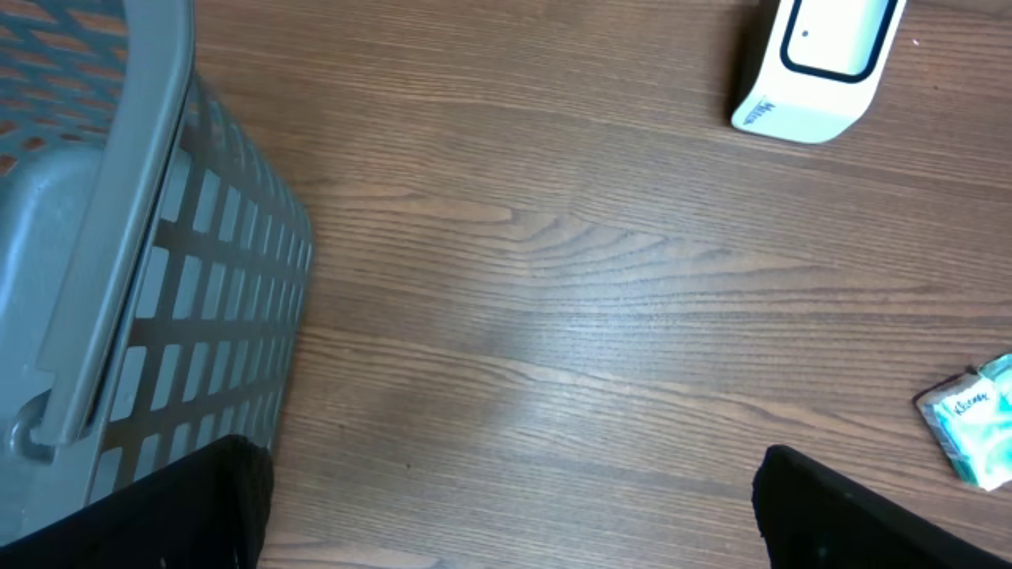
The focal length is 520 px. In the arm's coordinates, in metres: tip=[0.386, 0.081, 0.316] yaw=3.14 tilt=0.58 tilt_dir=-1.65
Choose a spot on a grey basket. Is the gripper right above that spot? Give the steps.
Grey basket: at (138, 127)
Spot straight below the gripper: (488, 374)
Error right in the image ≈ -0.098 m
Error up in the image ≈ 0.081 m
Image right, in the arm's axes = (cos(yaw), sin(yaw)) = (cos(3.14), sin(3.14)) = (-1.000, 0.002)
Image up, in the arm's axes = (-sin(yaw), cos(yaw)) = (-0.002, -1.000)
Move = error right × image right + error up × image up = -0.098 × (-1.000, 0.002) + 0.081 × (-0.002, -1.000) = (0.098, -0.081) m
New position = tip + move = (0.386, 0.081) + (0.098, -0.081) = (0.484, 0.000) m
Distance to move = √(0.098² + (-0.081)²) = 0.127 m
Lined up (within 0.02 m)? 0.127 ≥ 0.02, so no
